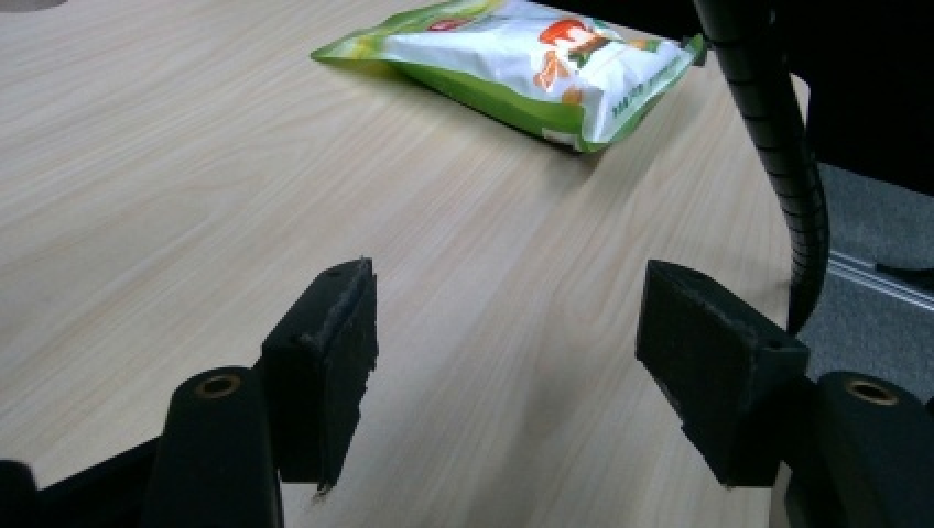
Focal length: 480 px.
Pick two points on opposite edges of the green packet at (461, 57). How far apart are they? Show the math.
Real size ≈ 19.2 cm
Edge pixels: (349, 35), (657, 97)
Size in the image = √((657 - 349)² + (97 - 35)²) = 314 px
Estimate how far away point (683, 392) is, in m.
0.086
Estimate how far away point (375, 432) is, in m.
0.147
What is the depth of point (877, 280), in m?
1.130
